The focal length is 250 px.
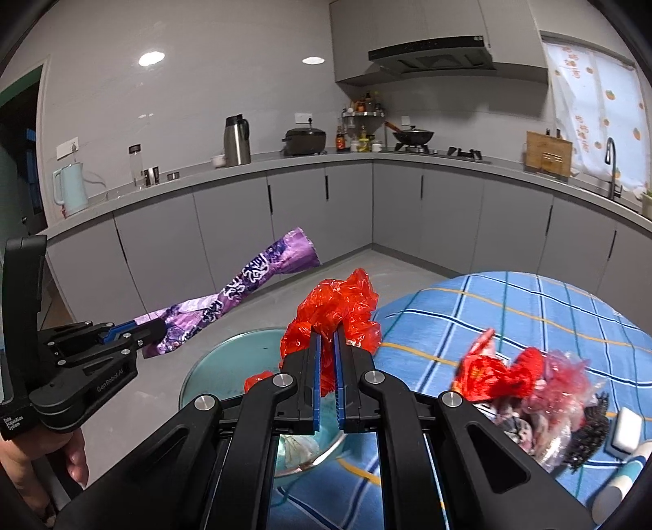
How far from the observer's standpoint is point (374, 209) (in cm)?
183.3

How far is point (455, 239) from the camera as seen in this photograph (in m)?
1.403

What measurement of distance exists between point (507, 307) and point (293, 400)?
402mm

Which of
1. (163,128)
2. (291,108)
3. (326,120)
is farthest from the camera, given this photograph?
(326,120)

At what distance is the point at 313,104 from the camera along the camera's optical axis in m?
1.805

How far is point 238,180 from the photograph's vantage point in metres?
1.118

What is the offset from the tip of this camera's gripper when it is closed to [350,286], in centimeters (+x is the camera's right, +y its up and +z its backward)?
(1.5, 2.6, -1.0)

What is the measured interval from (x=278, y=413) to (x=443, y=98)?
2.239 m

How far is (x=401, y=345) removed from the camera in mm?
290

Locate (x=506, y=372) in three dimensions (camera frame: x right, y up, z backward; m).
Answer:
(0.181, -0.103, -0.182)

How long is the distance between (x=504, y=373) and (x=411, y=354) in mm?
115

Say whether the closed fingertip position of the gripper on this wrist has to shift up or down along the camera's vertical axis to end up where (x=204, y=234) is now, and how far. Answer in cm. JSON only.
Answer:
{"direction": "up", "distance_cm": 19.4}

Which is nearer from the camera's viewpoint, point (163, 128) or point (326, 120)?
point (163, 128)

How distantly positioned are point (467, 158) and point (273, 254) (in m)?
1.536

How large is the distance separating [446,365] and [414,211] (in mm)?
1488

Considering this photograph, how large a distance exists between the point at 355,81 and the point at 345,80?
89 mm

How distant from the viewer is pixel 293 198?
1369 millimetres

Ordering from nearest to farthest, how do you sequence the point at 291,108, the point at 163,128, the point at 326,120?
the point at 163,128, the point at 291,108, the point at 326,120

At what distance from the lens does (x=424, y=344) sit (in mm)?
284

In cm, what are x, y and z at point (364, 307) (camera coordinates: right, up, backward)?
(2.2, -2.1, -13.0)

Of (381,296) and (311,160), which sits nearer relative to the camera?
(311,160)

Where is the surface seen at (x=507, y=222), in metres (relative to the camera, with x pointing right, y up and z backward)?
(1.015, 0.247, -1.093)

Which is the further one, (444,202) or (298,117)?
(298,117)

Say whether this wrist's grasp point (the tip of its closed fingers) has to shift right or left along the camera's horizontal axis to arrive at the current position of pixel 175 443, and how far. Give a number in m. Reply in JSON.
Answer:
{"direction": "left", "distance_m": 0.041}

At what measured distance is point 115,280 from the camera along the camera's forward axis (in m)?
0.856

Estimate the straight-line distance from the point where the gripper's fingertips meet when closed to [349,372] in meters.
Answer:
0.050

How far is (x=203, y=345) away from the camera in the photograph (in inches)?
44.47
